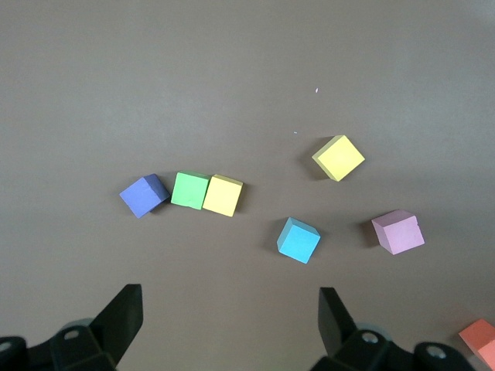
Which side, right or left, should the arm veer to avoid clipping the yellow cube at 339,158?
Left.
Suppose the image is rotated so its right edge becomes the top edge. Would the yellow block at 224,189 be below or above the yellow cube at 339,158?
Below.
